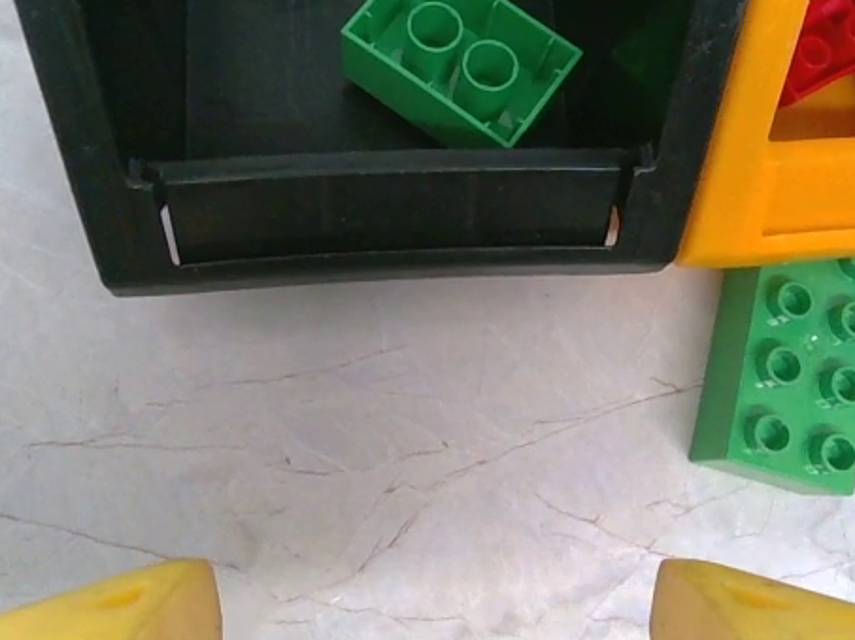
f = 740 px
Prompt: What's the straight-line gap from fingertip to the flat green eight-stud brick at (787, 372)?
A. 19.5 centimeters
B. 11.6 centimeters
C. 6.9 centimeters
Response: B

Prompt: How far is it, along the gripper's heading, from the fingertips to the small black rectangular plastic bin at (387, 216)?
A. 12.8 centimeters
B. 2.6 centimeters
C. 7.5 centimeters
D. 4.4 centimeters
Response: C

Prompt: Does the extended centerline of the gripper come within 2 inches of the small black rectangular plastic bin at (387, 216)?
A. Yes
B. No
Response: A

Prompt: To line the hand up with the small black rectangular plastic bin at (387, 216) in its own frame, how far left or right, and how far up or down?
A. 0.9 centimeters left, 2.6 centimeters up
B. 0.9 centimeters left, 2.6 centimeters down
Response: A

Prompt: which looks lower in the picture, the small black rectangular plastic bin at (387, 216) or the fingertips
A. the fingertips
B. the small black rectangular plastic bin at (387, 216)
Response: A

